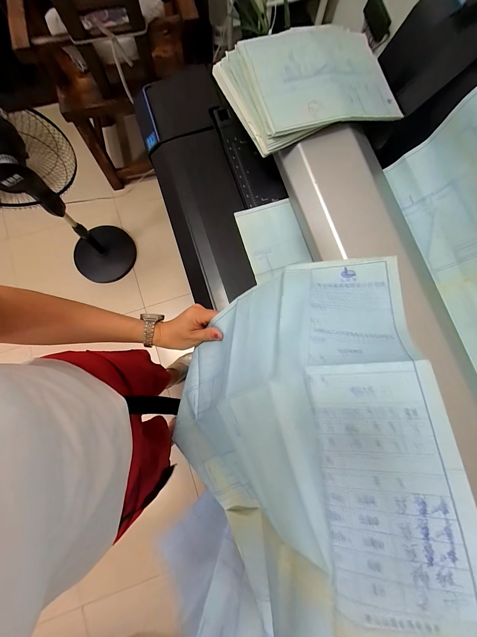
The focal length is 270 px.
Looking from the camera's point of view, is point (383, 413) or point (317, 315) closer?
point (383, 413)

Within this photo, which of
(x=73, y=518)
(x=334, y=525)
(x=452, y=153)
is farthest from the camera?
(x=452, y=153)

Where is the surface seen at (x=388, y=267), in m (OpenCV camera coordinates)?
(0.151, -0.052, 0.274)

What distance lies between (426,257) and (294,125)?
0.38 m

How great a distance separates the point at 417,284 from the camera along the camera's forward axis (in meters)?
0.66

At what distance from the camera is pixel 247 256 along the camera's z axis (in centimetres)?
57.0

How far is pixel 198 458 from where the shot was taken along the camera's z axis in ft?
1.43

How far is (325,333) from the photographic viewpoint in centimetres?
24.0

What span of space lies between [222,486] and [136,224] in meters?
1.50

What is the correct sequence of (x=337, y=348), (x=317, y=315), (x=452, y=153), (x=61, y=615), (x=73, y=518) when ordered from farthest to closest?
(x=61, y=615), (x=452, y=153), (x=73, y=518), (x=317, y=315), (x=337, y=348)

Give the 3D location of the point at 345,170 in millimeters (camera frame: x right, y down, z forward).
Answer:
(236, -326, 599)

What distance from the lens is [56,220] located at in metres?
1.63

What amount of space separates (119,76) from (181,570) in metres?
1.70

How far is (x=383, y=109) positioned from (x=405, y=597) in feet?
2.44

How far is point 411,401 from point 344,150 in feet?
1.87

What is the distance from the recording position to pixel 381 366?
0.19 m

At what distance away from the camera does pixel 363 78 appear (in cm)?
54.2

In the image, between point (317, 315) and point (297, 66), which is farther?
point (297, 66)

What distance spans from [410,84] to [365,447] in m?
0.73

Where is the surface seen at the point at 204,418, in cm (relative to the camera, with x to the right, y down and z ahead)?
(-4.7, 14.0, 37.9)

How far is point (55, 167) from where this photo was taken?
2.789 ft

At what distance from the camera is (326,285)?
0.940ft
